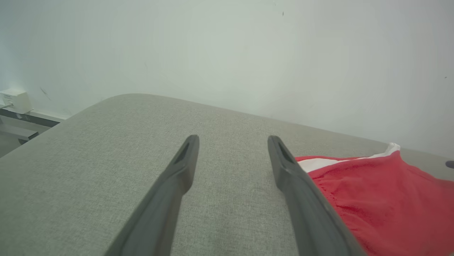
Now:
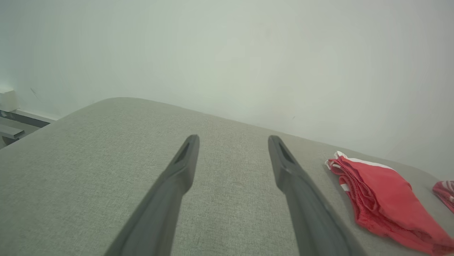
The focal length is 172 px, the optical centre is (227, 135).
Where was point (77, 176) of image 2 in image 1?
[79, 186]
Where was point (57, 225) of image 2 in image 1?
[55, 247]
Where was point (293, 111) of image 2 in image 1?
[312, 100]
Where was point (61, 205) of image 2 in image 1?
[60, 222]
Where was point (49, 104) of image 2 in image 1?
[59, 104]
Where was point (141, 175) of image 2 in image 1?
[149, 183]
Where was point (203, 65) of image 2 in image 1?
[213, 55]
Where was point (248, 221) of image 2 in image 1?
[275, 236]
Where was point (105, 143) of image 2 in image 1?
[110, 146]
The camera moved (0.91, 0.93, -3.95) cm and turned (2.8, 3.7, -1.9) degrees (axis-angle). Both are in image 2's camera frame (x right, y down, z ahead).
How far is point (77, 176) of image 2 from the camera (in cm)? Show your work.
Match in image 1: (79, 186)
Lens distortion: too large to triangulate
Depth by eye ≈ 22.1 cm
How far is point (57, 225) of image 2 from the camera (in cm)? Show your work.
Match in image 1: (55, 247)
Lens distortion: too large to triangulate
Depth by eye ≈ 16.9 cm
